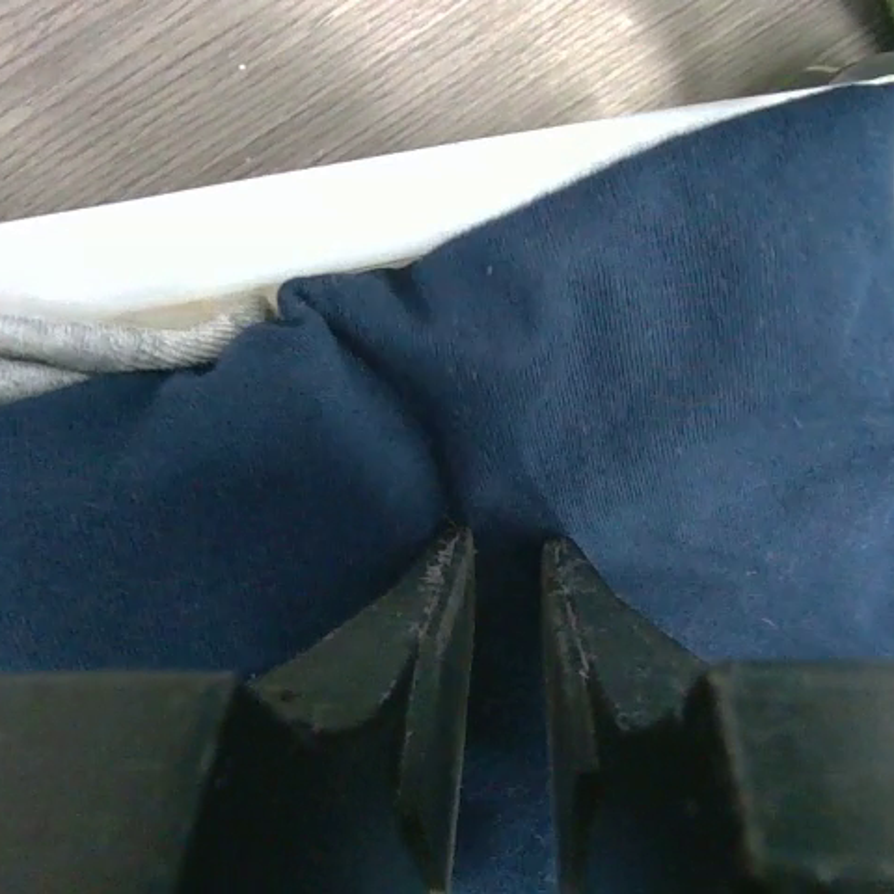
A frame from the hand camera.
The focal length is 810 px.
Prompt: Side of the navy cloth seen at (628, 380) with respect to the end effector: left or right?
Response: right

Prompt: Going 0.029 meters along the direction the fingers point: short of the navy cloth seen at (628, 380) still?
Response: No.

